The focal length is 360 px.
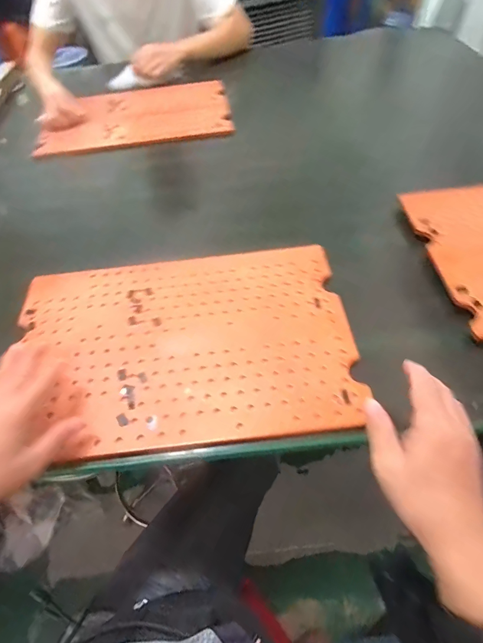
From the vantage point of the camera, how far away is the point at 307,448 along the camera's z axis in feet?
1.27

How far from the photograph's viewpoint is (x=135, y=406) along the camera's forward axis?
0.41m

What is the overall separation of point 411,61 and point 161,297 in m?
2.30

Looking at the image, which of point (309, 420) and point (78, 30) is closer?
point (309, 420)

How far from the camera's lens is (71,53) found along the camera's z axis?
107.8 cm

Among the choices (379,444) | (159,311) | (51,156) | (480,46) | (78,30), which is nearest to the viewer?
(379,444)

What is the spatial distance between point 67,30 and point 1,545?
1421mm

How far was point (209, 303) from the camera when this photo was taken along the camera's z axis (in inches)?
19.41

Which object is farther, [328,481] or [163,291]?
[328,481]

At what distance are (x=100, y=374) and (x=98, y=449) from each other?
3.64 inches

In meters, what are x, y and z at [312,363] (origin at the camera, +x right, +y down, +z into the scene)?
(0.084, 0.049, 0.427)

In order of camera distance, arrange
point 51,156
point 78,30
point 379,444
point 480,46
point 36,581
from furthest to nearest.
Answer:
point 480,46, point 78,30, point 36,581, point 51,156, point 379,444

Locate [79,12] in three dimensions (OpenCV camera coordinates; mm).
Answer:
(-461, -880, 1029)

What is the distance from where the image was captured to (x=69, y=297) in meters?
0.52

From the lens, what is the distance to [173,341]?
0.46 metres

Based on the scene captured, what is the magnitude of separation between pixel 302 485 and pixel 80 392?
95.1cm

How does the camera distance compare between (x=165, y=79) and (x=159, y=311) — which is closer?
(x=159, y=311)

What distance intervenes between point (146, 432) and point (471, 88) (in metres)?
2.23

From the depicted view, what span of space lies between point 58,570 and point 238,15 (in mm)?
1616

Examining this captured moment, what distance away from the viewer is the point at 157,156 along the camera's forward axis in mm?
747

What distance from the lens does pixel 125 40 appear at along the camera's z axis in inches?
42.71

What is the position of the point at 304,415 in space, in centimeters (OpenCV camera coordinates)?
(6.9, 10.2, 39.1)

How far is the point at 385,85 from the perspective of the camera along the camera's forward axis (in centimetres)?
220.8
